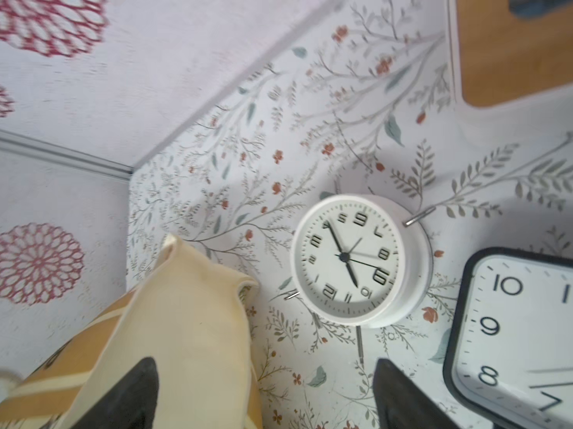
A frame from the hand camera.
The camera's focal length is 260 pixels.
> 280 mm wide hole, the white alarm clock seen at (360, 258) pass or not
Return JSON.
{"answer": true}
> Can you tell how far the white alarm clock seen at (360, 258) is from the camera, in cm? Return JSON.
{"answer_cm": 22}
